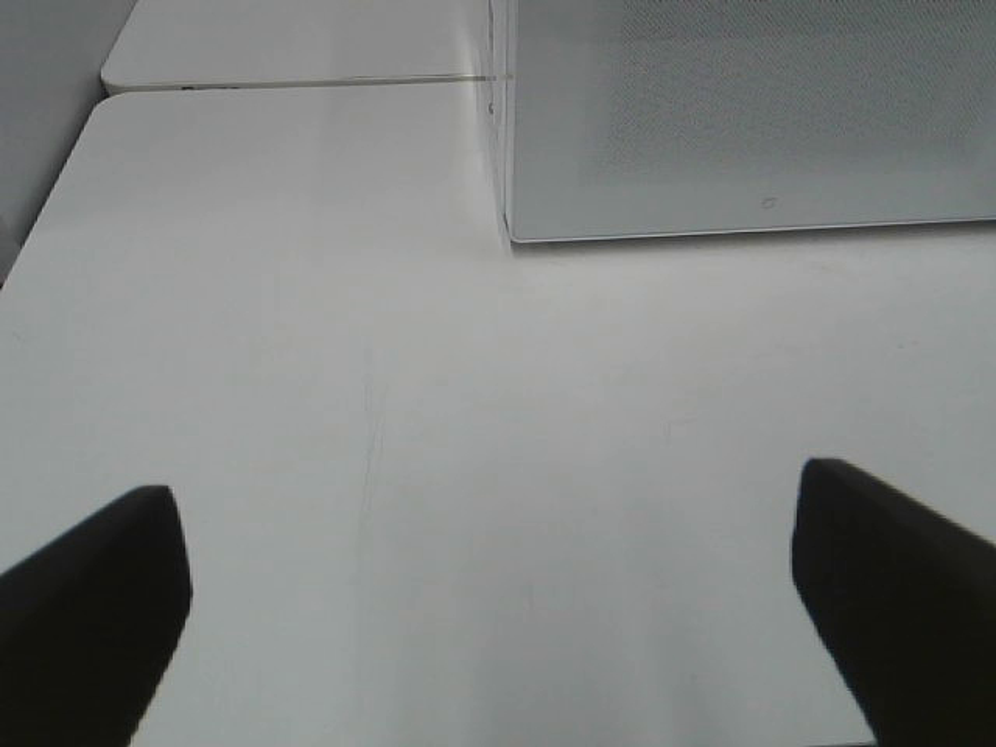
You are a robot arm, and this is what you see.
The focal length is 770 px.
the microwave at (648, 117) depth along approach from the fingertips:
376mm
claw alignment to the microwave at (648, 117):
right by 97mm, up by 33mm
